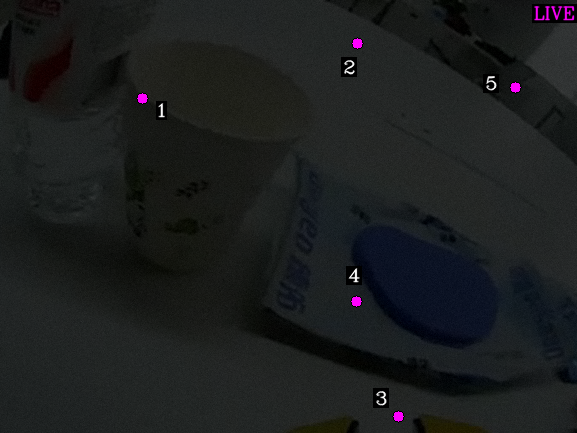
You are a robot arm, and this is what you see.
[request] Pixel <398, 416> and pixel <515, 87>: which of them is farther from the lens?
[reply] The farther one is pixel <515, 87>.
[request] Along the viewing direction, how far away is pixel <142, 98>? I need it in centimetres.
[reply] 9.8 centimeters or so.
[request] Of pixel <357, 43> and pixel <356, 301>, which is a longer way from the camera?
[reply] My answer is pixel <357, 43>.
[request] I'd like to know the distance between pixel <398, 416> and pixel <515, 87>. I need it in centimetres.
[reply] About 330.6 centimeters apart.
